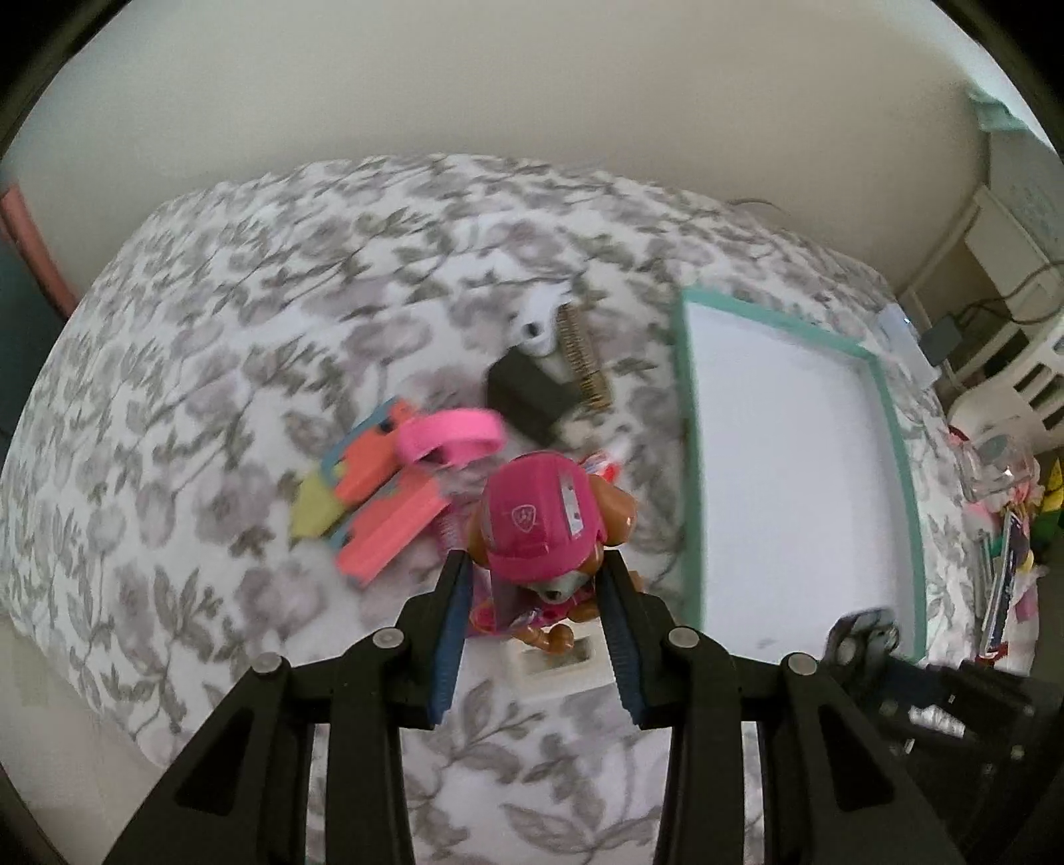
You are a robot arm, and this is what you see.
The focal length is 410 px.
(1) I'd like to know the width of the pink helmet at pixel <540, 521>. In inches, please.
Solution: Looks like 1.1 in.
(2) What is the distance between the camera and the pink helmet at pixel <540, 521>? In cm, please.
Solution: Somewhere near 9.1 cm.
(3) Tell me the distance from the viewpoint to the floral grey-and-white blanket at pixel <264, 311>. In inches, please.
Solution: That's 11.5 in.
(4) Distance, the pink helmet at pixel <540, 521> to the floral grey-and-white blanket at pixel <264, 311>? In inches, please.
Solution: roughly 13.6 in
